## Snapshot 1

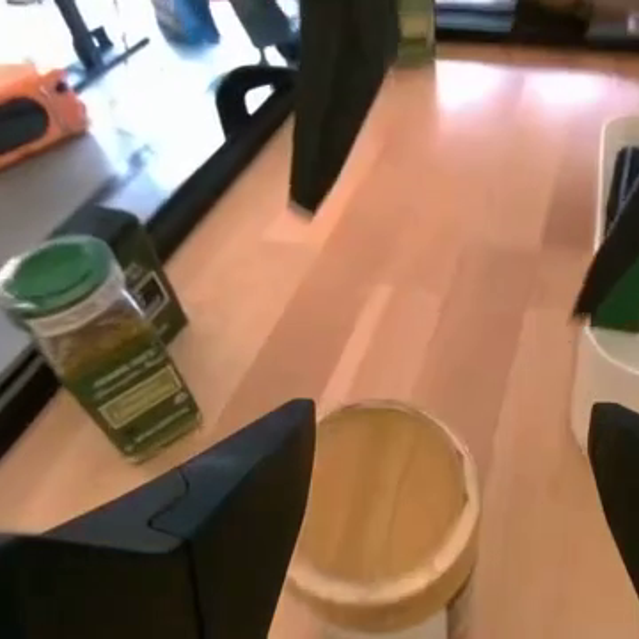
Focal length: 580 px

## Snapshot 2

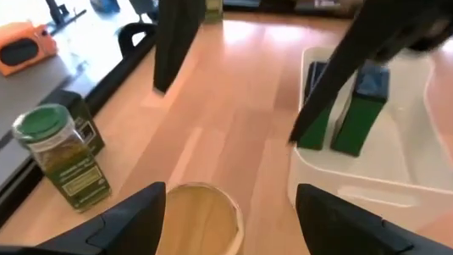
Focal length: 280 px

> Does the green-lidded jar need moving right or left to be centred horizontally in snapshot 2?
right
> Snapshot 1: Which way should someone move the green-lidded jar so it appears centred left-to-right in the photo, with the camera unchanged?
right
